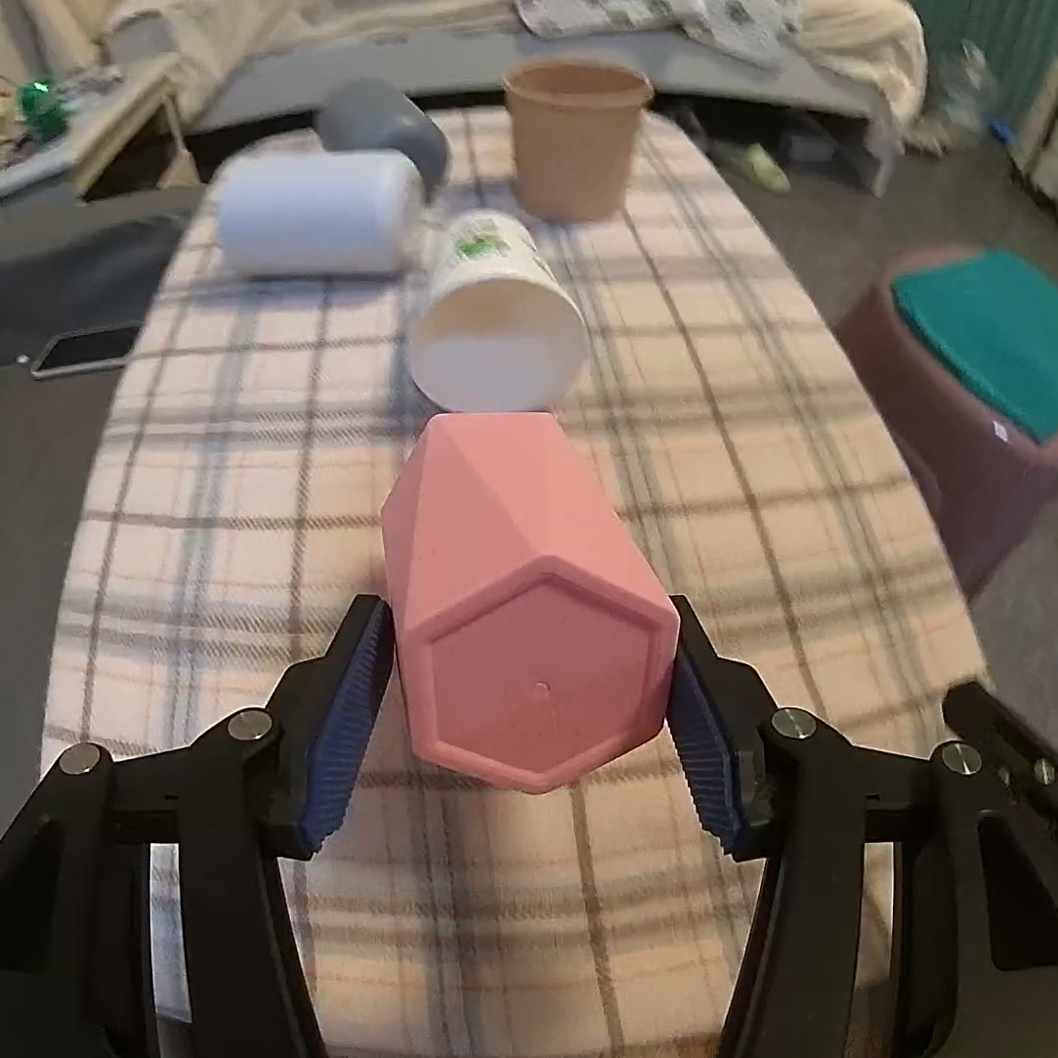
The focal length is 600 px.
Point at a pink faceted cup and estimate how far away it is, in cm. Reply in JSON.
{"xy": [523, 619], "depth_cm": 9.3}
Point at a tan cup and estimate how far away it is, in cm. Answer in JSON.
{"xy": [576, 136], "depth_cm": 30.9}
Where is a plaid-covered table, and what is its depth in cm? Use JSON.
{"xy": [640, 395], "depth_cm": 27.5}
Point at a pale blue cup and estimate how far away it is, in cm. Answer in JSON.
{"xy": [317, 214], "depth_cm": 27.9}
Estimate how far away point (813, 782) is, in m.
0.062
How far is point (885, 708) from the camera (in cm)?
18.5
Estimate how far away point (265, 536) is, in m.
0.229
